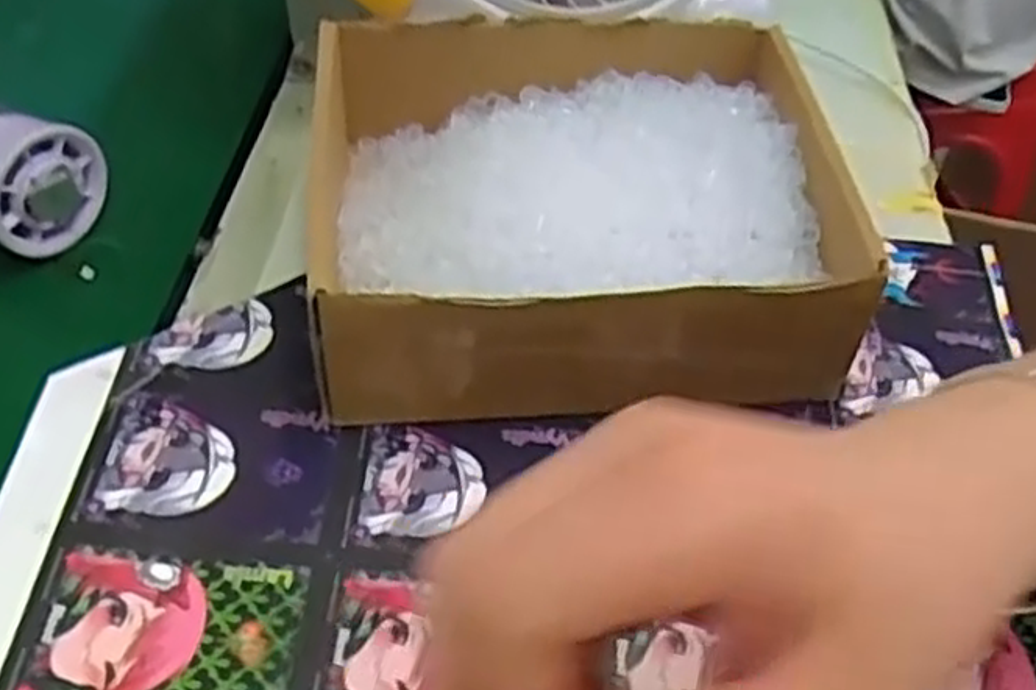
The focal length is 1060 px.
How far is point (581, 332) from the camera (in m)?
0.408
